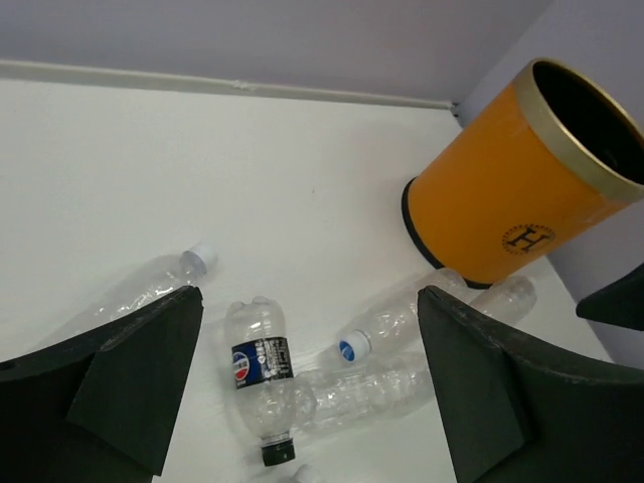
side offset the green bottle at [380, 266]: Can't see any green bottle.
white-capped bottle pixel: [152, 287]
